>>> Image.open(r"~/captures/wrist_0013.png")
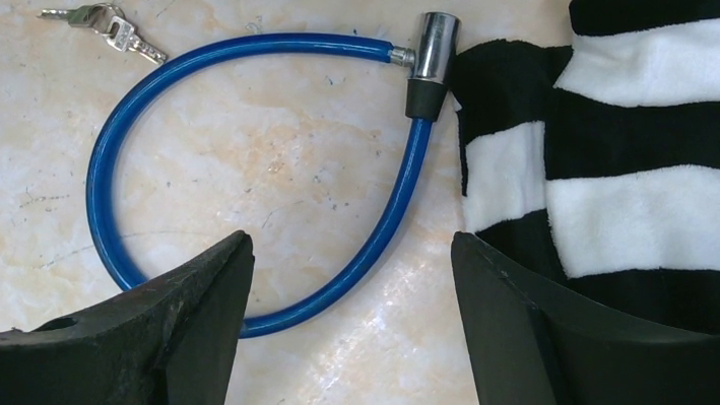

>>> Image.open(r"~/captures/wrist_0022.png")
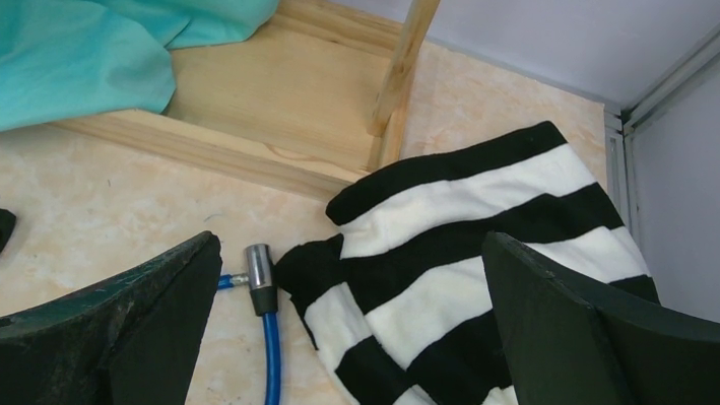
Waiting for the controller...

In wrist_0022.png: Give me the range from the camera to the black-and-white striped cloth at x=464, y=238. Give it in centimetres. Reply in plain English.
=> The camera's distance to the black-and-white striped cloth at x=464, y=238 comes out to 42.1 cm.
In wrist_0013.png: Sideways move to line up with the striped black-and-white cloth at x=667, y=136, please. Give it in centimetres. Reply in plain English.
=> Measured sideways from the fingers, the position of the striped black-and-white cloth at x=667, y=136 is 17.1 cm right.
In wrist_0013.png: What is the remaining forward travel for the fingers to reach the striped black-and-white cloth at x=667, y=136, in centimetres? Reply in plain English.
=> Measured along the approach axis, the fingertips are short of the striped black-and-white cloth at x=667, y=136 by 9.3 cm.
